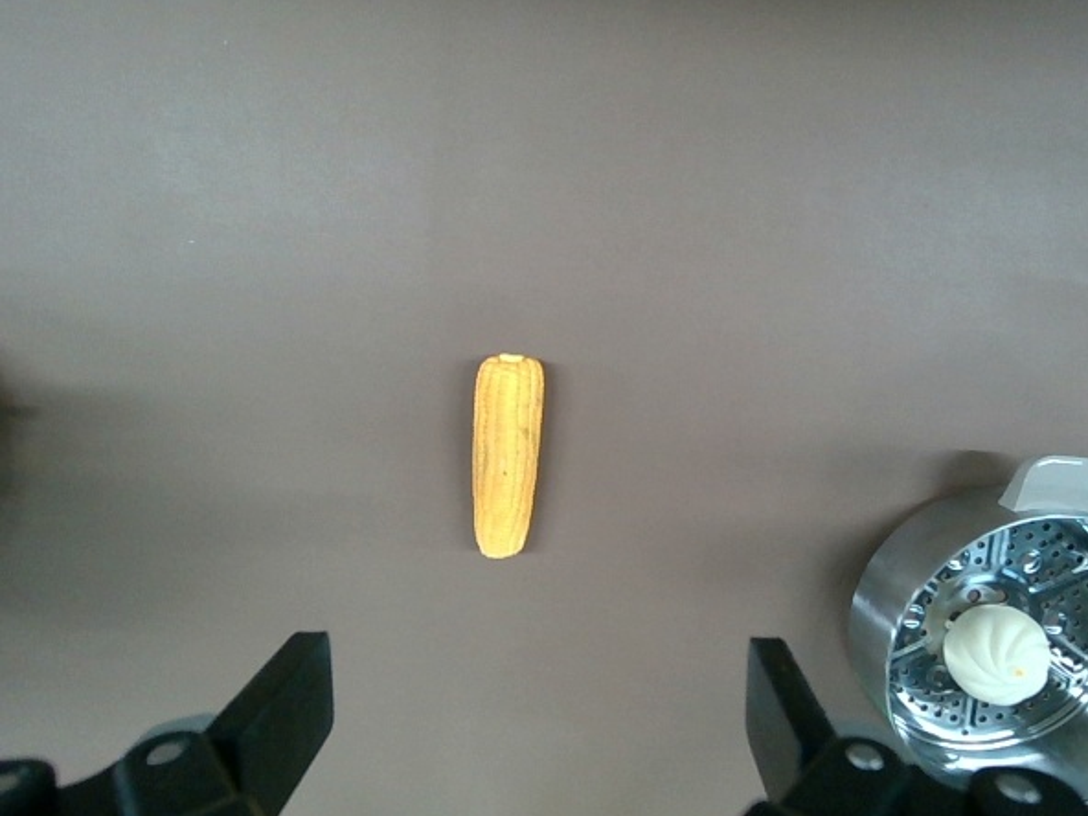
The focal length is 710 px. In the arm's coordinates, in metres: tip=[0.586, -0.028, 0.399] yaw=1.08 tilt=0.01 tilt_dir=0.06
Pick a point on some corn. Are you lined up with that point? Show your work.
Corn: at (508, 392)
Where the gripper would land: (570, 408)
Error right in the picture ≈ -0.044 m
Error up in the picture ≈ 0.018 m
Picture right, in the arm's axes = (cos(yaw), sin(yaw)) = (cos(1.08), sin(1.08)) = (0.471, 0.882)
Picture up, in the arm's axes = (-sin(yaw), cos(yaw)) = (-0.882, 0.471)
Move = error right × picture right + error up × picture up = -0.044 × (0.471, 0.882) + 0.018 × (-0.882, 0.471) = (-0.037, -0.030) m
Target = tip + move = (0.586, -0.028) + (-0.037, -0.030) = (0.549, -0.058) m
Distance to move = √((-0.037)² + (-0.030)²) = 0.048 m
Lined up (within 0.02 m)? 0.048 ≥ 0.02, so no
